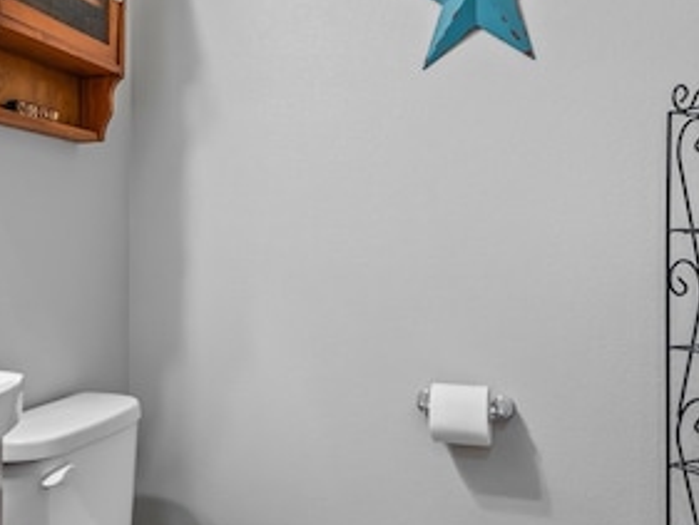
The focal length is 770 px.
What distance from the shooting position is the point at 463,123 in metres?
1.81

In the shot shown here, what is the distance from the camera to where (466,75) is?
1.80m

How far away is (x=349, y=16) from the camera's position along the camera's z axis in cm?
188

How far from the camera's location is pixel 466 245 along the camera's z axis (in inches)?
71.6

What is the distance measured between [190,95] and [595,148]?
1.00 meters

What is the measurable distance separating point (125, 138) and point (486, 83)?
0.94m

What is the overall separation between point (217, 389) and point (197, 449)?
0.17m

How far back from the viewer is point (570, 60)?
175 centimetres

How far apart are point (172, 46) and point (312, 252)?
2.23 ft

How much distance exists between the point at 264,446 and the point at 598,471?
768 millimetres

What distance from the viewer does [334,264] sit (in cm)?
190

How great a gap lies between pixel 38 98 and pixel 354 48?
0.76 meters

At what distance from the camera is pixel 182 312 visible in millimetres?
2026

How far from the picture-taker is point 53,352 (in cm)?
170

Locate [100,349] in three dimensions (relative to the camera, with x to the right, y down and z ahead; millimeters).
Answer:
(-645, 225, 1910)

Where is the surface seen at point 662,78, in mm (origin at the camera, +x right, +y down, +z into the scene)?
(631, -381, 1702)

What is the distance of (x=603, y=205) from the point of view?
174 centimetres

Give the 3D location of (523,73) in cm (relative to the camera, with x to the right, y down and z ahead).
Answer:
(37, -42, 177)
